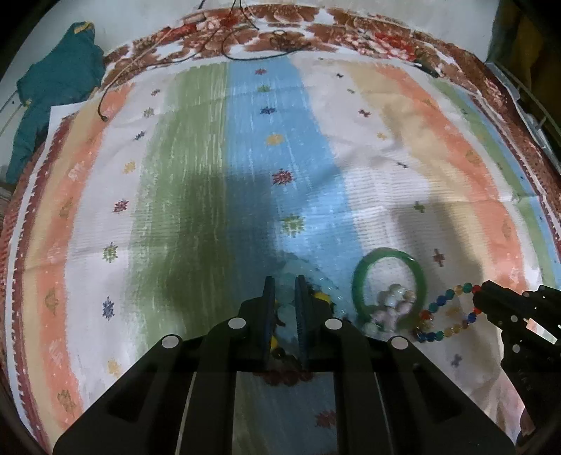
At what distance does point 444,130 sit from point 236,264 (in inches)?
15.59

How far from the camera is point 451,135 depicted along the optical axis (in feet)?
0.879

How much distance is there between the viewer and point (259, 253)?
0.590 feet

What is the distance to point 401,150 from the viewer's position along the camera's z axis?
0.235 metres

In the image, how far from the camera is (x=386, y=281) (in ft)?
0.565

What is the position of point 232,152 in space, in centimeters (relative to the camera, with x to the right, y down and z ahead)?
(-5.8, -8.8, 22.6)

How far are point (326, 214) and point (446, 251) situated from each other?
13.9 centimetres

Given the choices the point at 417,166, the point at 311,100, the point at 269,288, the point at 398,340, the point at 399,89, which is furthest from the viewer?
the point at 399,89

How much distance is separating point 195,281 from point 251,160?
5.34 inches

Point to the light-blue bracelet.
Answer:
(297, 265)

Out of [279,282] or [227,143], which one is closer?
[279,282]

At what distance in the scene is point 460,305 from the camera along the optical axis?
0.524 ft

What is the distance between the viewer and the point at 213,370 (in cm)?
5.0

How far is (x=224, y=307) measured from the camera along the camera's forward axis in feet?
0.525

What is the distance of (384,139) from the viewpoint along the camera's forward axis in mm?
243

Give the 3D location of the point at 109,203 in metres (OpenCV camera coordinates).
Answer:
(-0.210, -0.034, 0.194)

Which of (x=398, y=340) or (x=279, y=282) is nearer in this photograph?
(x=398, y=340)

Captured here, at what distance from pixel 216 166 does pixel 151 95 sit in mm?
256

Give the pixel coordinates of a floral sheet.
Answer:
[350,27]

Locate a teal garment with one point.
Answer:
(59, 80)
